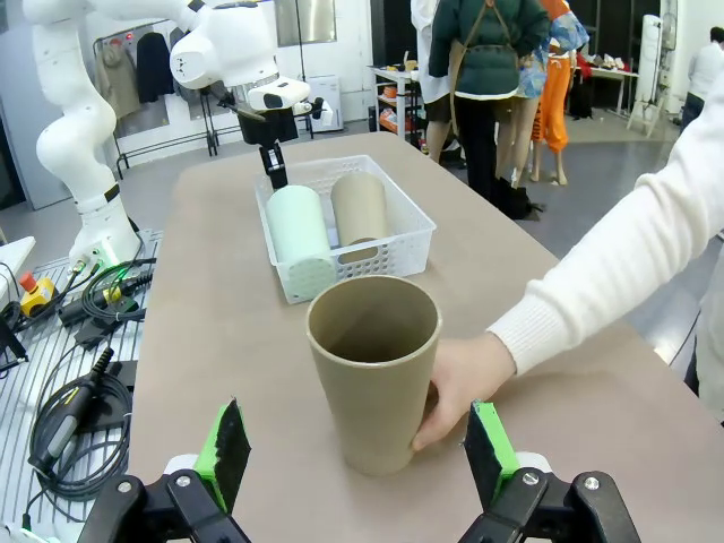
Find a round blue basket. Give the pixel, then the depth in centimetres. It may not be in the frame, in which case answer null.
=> null
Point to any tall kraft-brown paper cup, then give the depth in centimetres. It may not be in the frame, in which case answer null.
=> column 373, row 390, 24.0 cm
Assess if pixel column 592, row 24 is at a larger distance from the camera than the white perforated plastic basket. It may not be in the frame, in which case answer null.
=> Yep.
